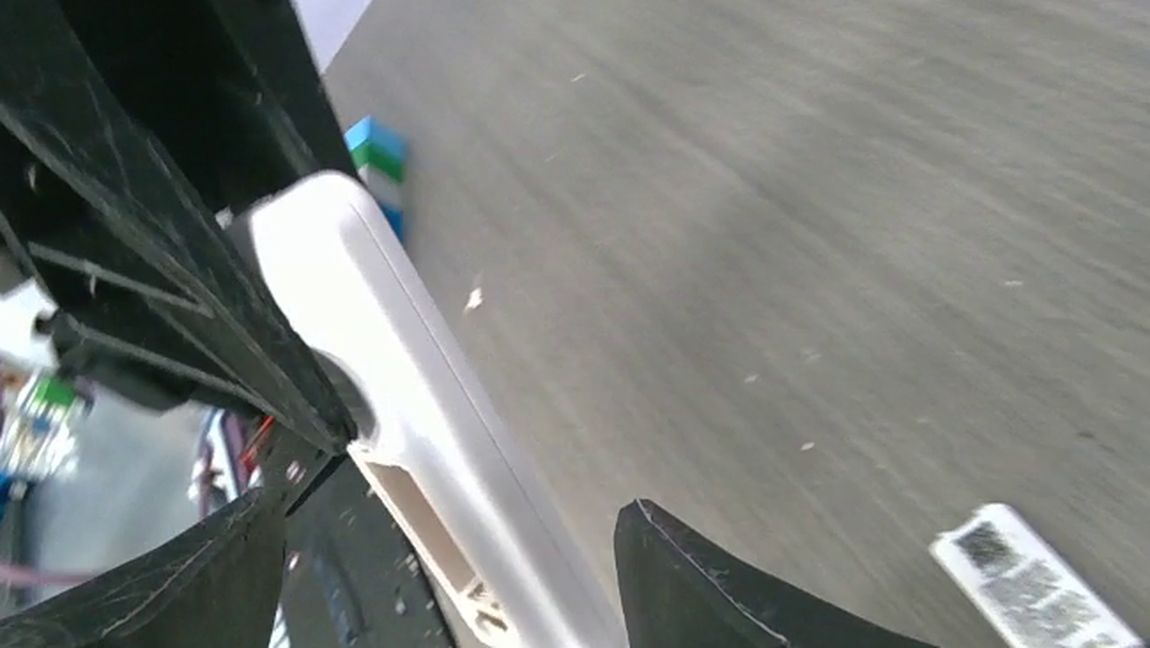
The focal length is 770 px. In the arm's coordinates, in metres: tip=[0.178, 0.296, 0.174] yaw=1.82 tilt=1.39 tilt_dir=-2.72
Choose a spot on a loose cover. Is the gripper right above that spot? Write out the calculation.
Loose cover: at (1027, 588)
Where the gripper would land: (480, 516)
Error right in the image ≈ 0.072 m
Error up in the image ≈ -0.002 m
Image right, in the arm's axes = (cos(yaw), sin(yaw)) = (cos(1.82), sin(1.82)) = (-0.247, 0.969)
Image up, in the arm's axes = (-sin(yaw), cos(yaw)) = (-0.969, -0.247)
Move = error right * image right + error up * image up = 0.072 * (-0.247, 0.969) + (-0.002) * (-0.969, -0.247) = (-0.016, 0.070) m
Goal = tip + move = (0.178, 0.296) + (-0.016, 0.070) = (0.162, 0.366) m
Length of the move = sqrt((-0.016)^2 + 0.070^2) = 0.072 m
Lined up (within 0.02 m)? 0.072 >= 0.02, so no
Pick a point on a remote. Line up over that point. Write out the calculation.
Remote: at (436, 418)
Where the gripper would land: (480, 516)
Error right in the image ≈ 0.005 m, ignoring height (the point only appears left of the landing spot because of the viewpoint)
Error up in the image ≈ 0.014 m
Image right, in the arm's axes = (cos(yaw), sin(yaw)) = (cos(1.82), sin(1.82)) = (-0.247, 0.969)
Image up, in the arm's axes = (-sin(yaw), cos(yaw)) = (-0.969, -0.247)
Move = error right * image right + error up * image up = 0.005 * (-0.247, 0.969) + 0.014 * (-0.969, -0.247) = (-0.015, 0.001) m
Goal = tip + move = (0.178, 0.296) + (-0.015, 0.001) = (0.163, 0.297) m
Length of the move = sqrt((-0.015)^2 + 0.001^2) = 0.015 m
Lined up already (within 0.02 m)? 0.015 < 0.02, so yes
